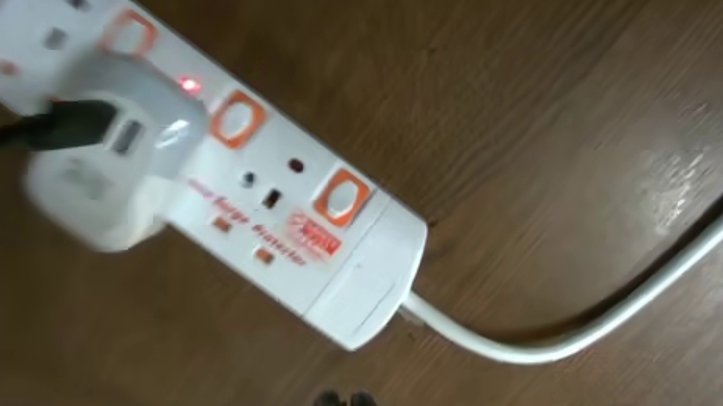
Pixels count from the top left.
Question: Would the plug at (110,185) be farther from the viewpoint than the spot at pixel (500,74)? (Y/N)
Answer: N

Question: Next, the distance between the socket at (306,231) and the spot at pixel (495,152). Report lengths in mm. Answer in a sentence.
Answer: The distance is about 93 millimeters.

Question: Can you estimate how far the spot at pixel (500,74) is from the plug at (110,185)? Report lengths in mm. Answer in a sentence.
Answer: My estimate is 167 millimeters.

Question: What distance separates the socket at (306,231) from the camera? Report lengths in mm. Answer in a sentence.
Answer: The depth is 213 millimeters.

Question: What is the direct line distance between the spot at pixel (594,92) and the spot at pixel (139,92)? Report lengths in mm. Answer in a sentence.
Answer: I'd say 188 millimeters.

